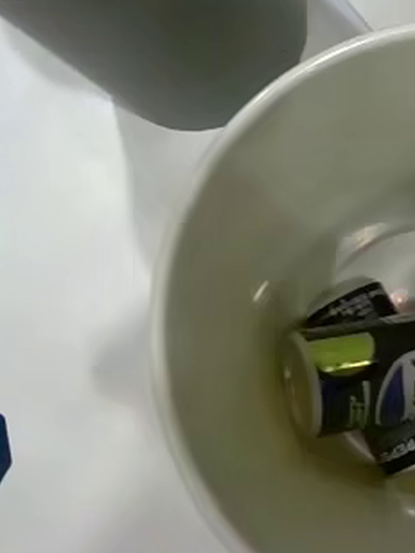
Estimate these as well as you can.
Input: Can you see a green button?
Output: No.
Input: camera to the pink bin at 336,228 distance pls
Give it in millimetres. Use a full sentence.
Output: I can't tell, because I don't see any pink bin.
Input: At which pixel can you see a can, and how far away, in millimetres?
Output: 406,376, 340 millimeters
